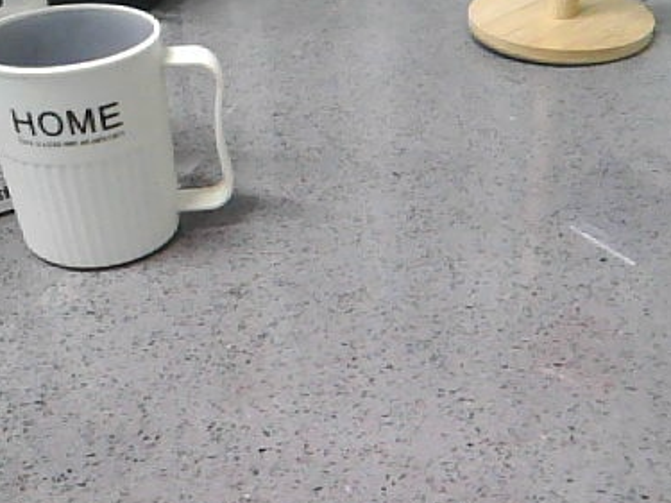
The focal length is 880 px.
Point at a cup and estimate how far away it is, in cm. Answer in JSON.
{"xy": [68, 74], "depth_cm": 34.7}
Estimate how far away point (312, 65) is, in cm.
59.5
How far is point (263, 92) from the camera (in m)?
0.563
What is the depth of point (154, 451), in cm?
31.5
